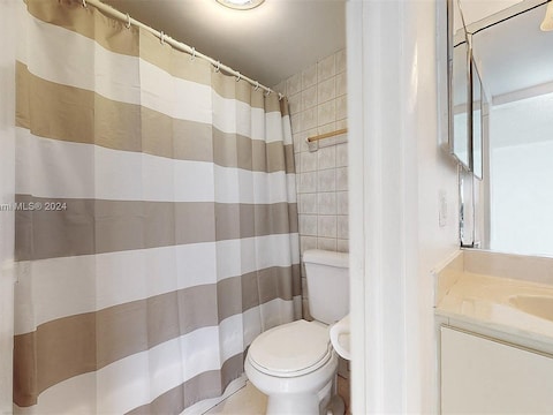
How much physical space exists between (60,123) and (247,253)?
3.30ft

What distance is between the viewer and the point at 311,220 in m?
1.72

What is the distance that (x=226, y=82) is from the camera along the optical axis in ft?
4.82

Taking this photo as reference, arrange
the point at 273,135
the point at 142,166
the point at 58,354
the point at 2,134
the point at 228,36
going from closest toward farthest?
the point at 2,134 → the point at 58,354 → the point at 142,166 → the point at 228,36 → the point at 273,135

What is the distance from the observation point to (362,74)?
53 cm

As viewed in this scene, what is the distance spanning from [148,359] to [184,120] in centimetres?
106

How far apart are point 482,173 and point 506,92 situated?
34cm

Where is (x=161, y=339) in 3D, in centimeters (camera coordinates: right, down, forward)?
(-50, 58, 117)

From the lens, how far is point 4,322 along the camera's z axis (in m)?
0.44

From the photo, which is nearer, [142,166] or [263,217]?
[142,166]

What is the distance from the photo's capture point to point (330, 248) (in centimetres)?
159

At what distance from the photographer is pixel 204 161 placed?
4.34 feet

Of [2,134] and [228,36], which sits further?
[228,36]

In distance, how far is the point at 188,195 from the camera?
1273 millimetres

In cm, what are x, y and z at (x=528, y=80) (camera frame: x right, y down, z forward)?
(99, -50, 99)

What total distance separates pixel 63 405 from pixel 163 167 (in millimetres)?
917

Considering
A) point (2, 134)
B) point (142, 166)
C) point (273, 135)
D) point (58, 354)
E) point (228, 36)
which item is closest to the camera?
point (2, 134)

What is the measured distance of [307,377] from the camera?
40.7 inches

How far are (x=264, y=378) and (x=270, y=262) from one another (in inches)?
28.1

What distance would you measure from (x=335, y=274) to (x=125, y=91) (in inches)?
51.1

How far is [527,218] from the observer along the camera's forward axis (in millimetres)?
973

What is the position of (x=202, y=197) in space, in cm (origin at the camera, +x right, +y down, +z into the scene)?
(-36, -5, 131)

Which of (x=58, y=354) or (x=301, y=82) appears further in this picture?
(x=301, y=82)
